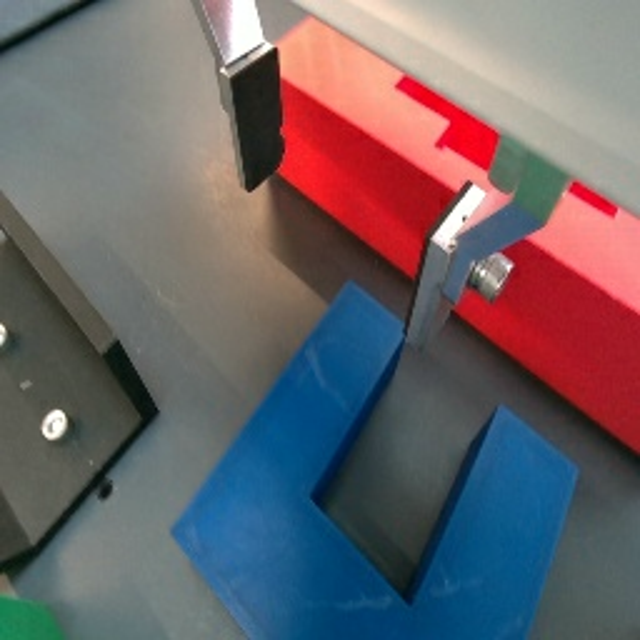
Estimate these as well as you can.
Query: What distance is the spot at pixel (x=381, y=358) from the camera at? [m] Reply in plain English.
Result: Measured from the camera, the spot at pixel (x=381, y=358) is 0.152 m away.
Query: What's the camera's distance to the spot at pixel (x=338, y=213)? [m] Reply in plain English.
Result: From where the picture was taken, the spot at pixel (x=338, y=213) is about 0.215 m away.
Query: The spot at pixel (x=96, y=298) or the spot at pixel (x=153, y=521), farther from camera? Reply in plain English.
Result: Of the pair the spot at pixel (x=96, y=298) and the spot at pixel (x=153, y=521), the one farther out is the spot at pixel (x=96, y=298).
Query: How far does the spot at pixel (x=151, y=246) lie from the point of view of this shot? [m] Reply in plain English.
Result: The estimated depth of the spot at pixel (x=151, y=246) from the camera is 0.214 m.
